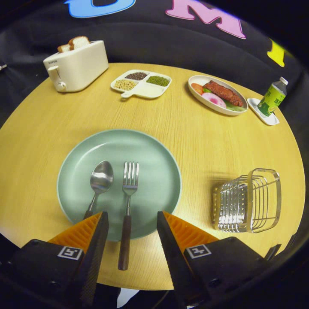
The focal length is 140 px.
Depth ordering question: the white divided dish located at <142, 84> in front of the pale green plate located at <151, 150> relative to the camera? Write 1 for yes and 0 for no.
0
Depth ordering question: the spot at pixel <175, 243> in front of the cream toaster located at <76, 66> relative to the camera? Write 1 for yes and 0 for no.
1
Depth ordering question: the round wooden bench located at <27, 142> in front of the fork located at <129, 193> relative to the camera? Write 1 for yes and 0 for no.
0
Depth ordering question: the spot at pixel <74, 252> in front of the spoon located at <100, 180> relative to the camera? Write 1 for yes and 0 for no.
1
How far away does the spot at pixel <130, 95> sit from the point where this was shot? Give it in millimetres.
348 mm.
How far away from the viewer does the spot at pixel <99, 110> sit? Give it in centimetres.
Depth: 31.2 cm.
